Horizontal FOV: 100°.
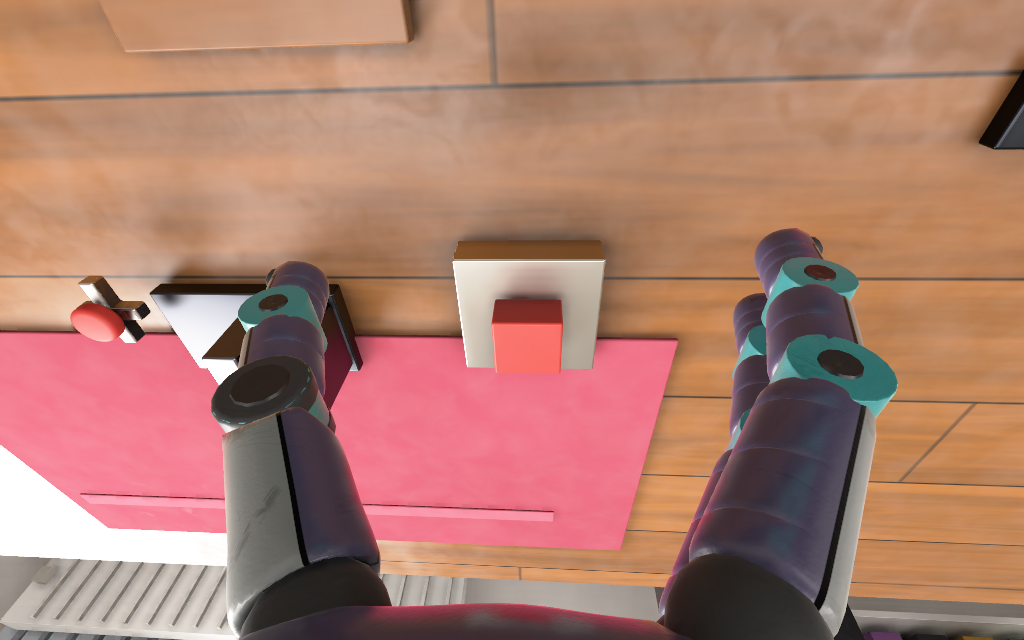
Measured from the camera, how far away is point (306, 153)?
298 mm

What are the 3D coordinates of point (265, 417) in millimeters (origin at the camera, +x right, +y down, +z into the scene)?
(-42, 16, 73)

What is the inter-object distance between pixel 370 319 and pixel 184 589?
94.13 inches

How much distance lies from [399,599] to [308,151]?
2.083 meters

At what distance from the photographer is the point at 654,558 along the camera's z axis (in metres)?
0.656

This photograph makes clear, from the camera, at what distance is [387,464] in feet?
1.715

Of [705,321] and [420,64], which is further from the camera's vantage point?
[705,321]

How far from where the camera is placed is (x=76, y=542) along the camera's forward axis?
2.433ft

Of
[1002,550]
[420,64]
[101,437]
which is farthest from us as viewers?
[1002,550]

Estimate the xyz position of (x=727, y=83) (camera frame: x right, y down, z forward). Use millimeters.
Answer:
(128, -141, 257)

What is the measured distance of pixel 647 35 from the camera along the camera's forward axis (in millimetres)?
245

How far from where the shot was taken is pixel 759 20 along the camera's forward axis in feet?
0.779

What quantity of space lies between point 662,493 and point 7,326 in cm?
72.3

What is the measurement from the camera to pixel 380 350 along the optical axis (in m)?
0.403

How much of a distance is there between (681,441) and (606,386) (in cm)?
13.1

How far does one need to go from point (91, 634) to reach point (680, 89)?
2.981 meters

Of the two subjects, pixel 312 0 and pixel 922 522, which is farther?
pixel 922 522

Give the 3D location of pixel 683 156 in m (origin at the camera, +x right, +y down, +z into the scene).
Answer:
(0.113, -0.108, 0.285)

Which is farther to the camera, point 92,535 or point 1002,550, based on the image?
point 92,535

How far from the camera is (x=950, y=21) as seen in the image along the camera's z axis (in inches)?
9.18

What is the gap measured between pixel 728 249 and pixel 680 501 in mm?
367

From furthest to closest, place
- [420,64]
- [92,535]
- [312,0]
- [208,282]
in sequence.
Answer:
[92,535]
[208,282]
[420,64]
[312,0]

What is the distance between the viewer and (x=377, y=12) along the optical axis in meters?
0.233
